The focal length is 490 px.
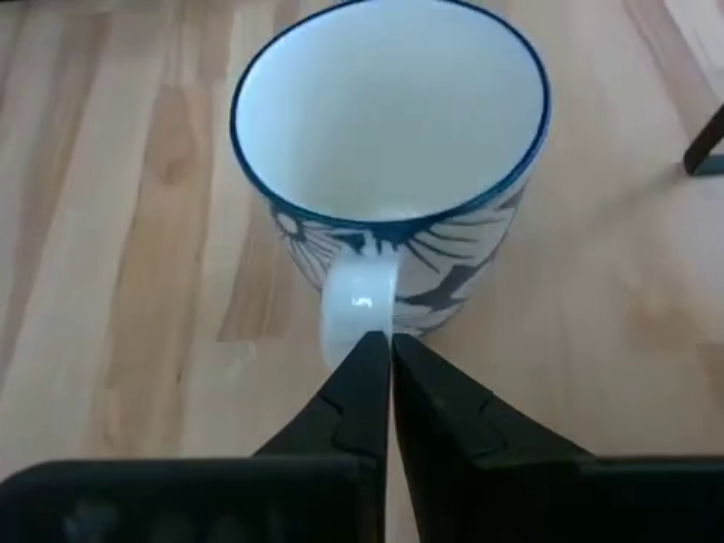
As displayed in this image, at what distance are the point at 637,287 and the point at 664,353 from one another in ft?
0.10

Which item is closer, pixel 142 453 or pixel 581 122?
pixel 142 453

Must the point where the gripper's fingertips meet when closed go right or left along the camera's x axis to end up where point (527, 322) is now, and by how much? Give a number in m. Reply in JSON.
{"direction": "right", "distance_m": 0.061}

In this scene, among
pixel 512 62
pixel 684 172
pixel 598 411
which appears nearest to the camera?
pixel 512 62

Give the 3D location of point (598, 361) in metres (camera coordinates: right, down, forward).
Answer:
(0.095, 0.036, 0.199)

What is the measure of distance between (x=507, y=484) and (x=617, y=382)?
0.546ft

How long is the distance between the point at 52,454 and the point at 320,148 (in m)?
0.17

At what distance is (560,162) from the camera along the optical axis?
9.68 inches

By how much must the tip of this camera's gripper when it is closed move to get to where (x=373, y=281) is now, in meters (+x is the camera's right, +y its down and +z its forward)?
(-0.006, -0.016, 0.012)

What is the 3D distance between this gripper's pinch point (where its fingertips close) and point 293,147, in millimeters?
80

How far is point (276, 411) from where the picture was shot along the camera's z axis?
0.660ft

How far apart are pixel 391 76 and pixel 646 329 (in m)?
0.14

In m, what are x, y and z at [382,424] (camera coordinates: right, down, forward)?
(0.003, 0.021, 0.068)

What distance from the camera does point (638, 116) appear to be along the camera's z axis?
0.26m

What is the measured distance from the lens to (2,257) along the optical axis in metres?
0.25

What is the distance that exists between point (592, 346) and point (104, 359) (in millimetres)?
211

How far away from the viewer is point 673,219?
0.739ft

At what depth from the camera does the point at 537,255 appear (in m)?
0.22

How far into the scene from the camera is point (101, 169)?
0.27 metres

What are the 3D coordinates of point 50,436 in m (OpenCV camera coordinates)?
(-0.132, 0.070, 0.204)

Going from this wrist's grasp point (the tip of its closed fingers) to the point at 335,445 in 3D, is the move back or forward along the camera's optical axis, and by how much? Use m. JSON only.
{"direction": "back", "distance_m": 0.049}

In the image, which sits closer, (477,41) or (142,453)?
(477,41)

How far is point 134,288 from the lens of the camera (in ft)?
0.77

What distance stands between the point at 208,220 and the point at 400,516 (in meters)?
0.16

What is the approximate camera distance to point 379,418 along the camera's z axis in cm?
6.9

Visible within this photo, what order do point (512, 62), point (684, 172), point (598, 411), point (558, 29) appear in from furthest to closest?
1. point (558, 29)
2. point (684, 172)
3. point (598, 411)
4. point (512, 62)

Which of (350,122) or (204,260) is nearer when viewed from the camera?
(350,122)
